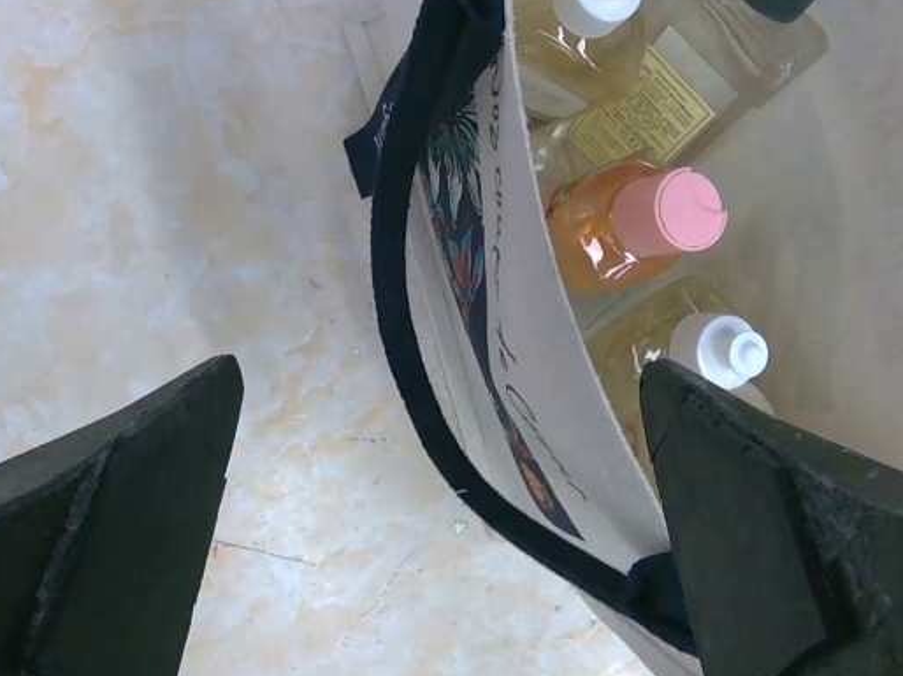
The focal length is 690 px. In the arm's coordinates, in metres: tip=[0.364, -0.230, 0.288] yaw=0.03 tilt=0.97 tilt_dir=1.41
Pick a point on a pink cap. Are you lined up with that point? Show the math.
Pink cap: pixel (679, 211)
Spot straight below the gripper: (332, 355)
Offset right in the image ≈ 0.103 m
Offset up in the image ≈ 0.053 m
Image right, in the arm's axes = (cos(yaw), sin(yaw)) = (cos(0.03), sin(0.03)) = (1.000, 0.030)
Image up, in the arm's axes = (-sin(yaw), cos(yaw)) = (-0.030, 1.000)
Move = offset right × image right + offset up × image up = 0.103 × (1.000, 0.030) + 0.053 × (-0.030, 1.000) = (0.101, 0.056) m
Target = tip + move = (0.364, -0.230) + (0.101, 0.056) = (0.465, -0.174) m
Length of the move = √(0.101² + 0.056²) = 0.115 m
Lined up (within 0.02 m)? 0.115 ≥ 0.02, so no
